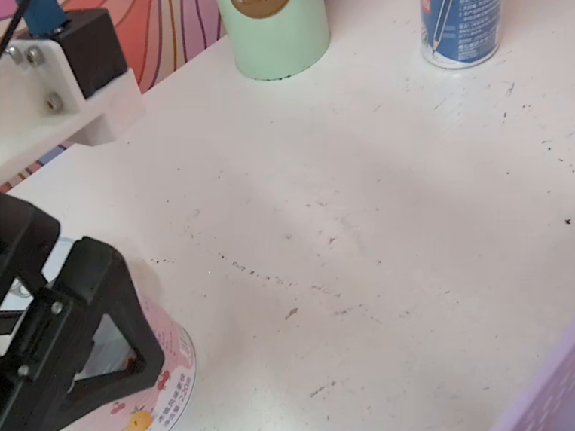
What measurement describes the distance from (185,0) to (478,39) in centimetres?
34.5

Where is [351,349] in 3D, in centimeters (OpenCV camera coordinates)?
(4.0, 8.3, 33.4)

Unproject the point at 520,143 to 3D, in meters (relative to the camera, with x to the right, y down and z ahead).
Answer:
(0.179, -0.052, 0.408)

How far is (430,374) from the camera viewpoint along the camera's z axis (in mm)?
314

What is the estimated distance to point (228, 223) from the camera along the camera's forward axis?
42.5 centimetres

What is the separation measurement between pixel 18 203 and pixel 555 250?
323 mm

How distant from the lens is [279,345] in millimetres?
347

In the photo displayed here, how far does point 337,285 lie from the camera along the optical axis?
0.366 meters

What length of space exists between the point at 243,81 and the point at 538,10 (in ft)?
0.956

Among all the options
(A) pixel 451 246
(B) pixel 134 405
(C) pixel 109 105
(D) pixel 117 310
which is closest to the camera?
(D) pixel 117 310

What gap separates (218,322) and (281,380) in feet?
0.214

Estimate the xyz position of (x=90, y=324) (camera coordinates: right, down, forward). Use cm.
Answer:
(-7.2, 3.7, 17.8)

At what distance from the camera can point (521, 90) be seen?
442 millimetres

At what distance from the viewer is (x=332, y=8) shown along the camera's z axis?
586 millimetres

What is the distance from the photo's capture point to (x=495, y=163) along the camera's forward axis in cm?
40.2

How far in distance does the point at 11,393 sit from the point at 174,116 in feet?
1.326

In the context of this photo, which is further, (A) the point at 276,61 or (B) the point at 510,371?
(A) the point at 276,61

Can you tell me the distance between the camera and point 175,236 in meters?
0.429

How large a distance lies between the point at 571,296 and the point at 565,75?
0.202m

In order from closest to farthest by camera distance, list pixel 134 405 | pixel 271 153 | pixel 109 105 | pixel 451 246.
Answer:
pixel 109 105 → pixel 134 405 → pixel 451 246 → pixel 271 153

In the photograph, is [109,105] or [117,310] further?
[109,105]

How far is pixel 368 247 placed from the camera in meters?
0.380
